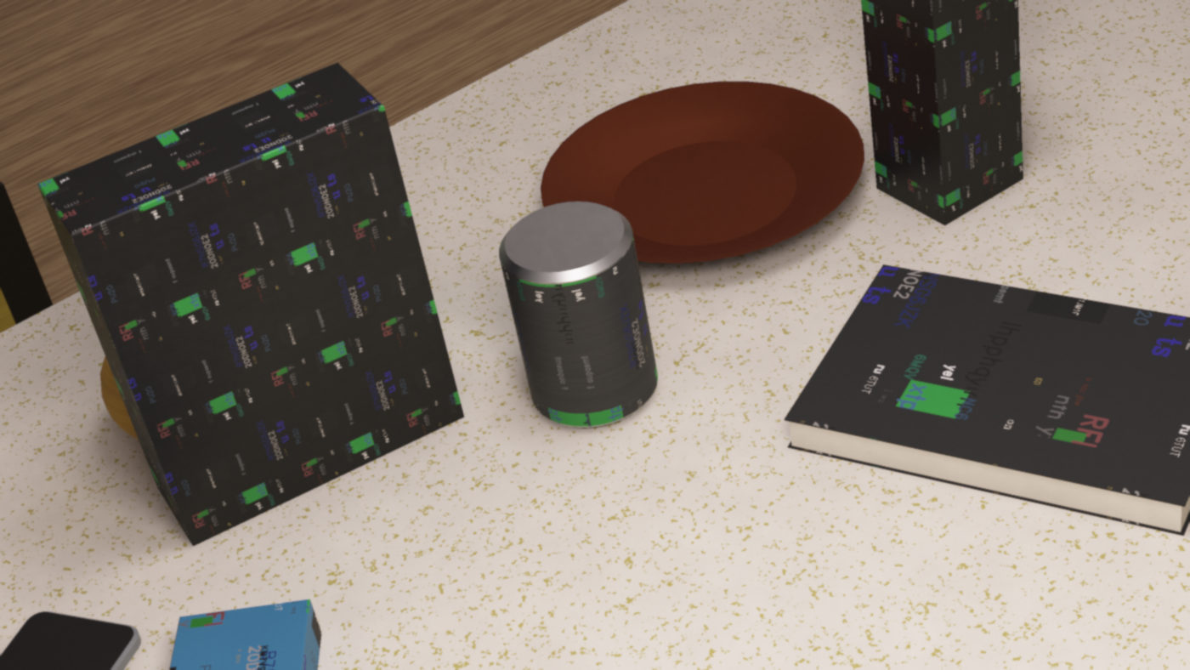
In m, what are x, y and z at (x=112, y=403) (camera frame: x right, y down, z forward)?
(-0.276, 0.039, 1.114)

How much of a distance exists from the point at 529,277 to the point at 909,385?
214mm

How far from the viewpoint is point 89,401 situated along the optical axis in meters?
1.20

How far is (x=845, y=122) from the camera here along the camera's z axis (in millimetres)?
1268

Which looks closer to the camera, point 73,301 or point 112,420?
point 112,420

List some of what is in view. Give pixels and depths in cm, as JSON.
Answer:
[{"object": "plate", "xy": [711, 167], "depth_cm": 128.6}, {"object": "box", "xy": [260, 298], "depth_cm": 101.8}]

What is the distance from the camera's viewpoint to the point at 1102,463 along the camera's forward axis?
3.227 feet

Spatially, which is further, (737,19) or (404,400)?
(737,19)

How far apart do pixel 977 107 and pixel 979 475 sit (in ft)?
0.87

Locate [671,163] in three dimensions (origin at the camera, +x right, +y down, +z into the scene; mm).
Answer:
(51, -114, 1297)

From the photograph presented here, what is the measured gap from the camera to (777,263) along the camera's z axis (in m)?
1.20

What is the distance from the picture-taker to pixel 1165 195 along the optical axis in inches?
46.81

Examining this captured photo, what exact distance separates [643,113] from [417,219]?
0.560 feet

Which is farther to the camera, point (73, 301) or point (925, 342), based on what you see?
point (73, 301)

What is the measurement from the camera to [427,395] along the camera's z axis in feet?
3.62

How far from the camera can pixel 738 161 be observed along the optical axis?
4.222 feet

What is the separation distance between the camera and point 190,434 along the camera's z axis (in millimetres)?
1037

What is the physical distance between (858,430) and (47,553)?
0.46 m
